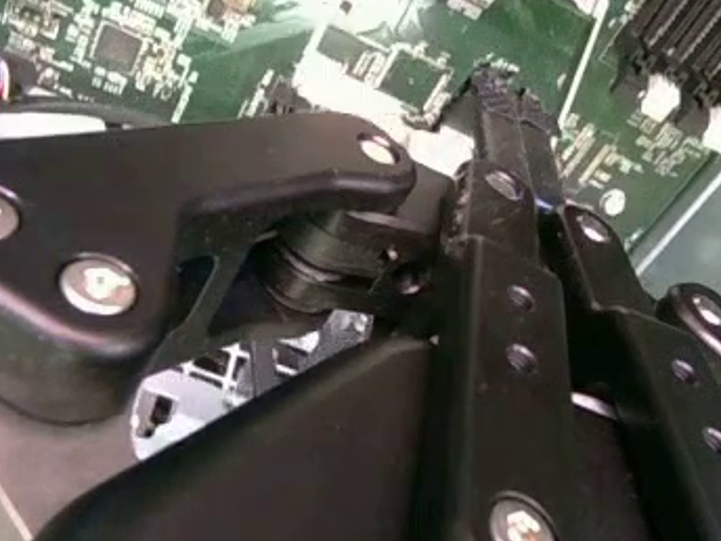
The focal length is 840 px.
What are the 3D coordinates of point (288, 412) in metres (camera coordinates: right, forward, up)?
(-0.006, 0.073, -0.012)

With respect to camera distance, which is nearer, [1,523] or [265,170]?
[1,523]

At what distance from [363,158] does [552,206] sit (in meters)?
0.038

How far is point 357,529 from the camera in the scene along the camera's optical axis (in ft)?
0.217

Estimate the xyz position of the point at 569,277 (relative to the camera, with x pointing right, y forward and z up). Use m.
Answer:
(0.029, 0.116, -0.001)

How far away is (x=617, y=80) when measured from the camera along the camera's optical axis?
0.203 metres

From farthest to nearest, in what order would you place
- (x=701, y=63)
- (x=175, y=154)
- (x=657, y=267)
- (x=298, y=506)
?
(x=657, y=267)
(x=701, y=63)
(x=175, y=154)
(x=298, y=506)

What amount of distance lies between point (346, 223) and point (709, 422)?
0.052m

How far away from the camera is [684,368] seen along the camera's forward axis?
9.5 centimetres

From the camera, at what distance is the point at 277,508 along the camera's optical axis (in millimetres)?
65

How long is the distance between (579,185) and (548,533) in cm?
18.9

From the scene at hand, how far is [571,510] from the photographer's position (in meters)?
0.068

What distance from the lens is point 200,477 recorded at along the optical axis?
0.064 m

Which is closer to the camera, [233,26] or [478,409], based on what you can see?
[478,409]

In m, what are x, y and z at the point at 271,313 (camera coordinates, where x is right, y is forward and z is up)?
(-0.011, 0.109, -0.005)

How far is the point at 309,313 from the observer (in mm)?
112

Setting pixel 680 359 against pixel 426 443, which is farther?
pixel 680 359

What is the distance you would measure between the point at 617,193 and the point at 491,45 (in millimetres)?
62

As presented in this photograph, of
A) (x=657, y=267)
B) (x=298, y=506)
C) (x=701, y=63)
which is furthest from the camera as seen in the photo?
(x=657, y=267)

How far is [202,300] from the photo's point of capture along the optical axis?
0.328ft

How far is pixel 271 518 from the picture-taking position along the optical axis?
6.4 centimetres

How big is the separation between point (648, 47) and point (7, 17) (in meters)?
0.168

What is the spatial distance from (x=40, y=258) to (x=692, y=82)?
182 mm
